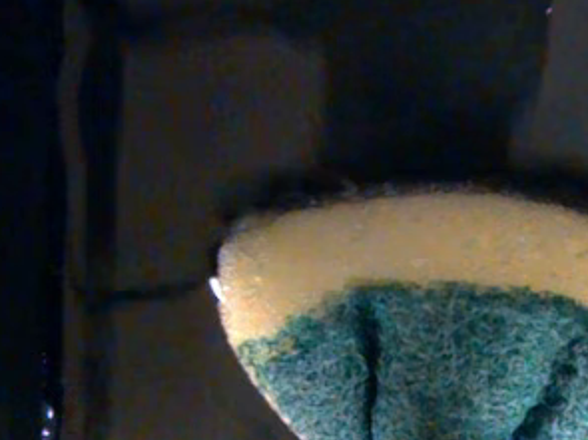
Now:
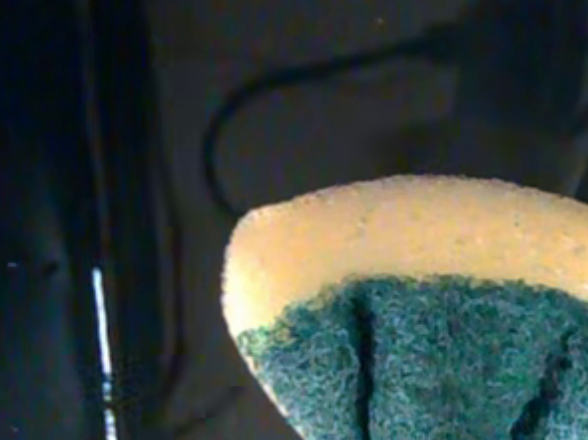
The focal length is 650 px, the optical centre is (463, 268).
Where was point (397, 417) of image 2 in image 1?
moved
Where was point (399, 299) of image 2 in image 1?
moved
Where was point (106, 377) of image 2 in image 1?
out of view
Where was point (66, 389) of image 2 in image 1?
out of view
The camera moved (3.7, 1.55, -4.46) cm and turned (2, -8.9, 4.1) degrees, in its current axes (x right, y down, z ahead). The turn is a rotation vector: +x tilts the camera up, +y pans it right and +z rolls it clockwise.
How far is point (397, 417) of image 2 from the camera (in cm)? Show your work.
Same point in image 1: it moved, so can't triangulate
Estimated depth ~ 7.7 cm
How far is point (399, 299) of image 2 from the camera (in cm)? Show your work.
Same point in image 1: it moved, so can't triangulate
Estimated depth ~ 7.4 cm
